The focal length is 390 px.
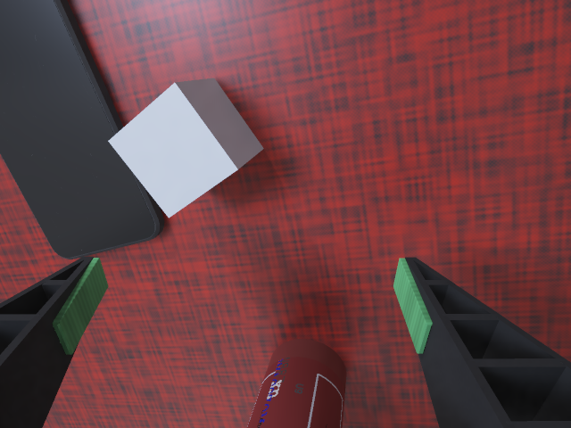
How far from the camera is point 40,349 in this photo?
10.7cm

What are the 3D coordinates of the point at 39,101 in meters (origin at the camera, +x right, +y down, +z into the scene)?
(-0.122, -0.056, 0.194)

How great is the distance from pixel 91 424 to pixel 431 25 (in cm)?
33.7

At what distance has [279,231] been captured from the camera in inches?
7.95

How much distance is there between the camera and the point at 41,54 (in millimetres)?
185

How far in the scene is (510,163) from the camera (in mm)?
168

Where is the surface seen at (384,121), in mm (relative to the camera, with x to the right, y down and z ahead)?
(44, -41, 172)

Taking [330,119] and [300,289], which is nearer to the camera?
[330,119]

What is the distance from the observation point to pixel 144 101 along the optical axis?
0.192 m

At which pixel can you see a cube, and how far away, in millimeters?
(186, 143), 152 millimeters

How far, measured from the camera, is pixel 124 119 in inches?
7.76

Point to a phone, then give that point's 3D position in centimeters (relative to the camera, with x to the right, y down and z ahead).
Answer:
(66, 135), at (-11.1, -4.0, 19.8)

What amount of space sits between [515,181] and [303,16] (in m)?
0.115

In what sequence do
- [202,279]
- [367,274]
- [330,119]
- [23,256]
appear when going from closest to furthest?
[330,119]
[367,274]
[202,279]
[23,256]

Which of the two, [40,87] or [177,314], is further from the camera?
[177,314]

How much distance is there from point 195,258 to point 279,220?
0.181ft

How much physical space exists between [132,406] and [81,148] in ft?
0.607

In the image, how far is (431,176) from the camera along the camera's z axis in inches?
6.94

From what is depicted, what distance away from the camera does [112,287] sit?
0.239 meters
